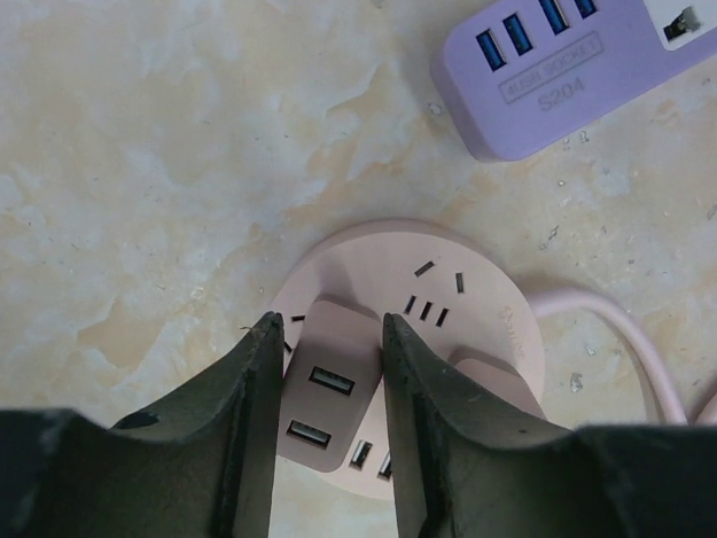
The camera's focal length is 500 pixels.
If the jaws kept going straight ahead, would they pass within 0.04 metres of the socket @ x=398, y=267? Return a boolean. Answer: true
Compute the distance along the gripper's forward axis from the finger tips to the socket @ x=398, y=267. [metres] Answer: about 0.033 metres
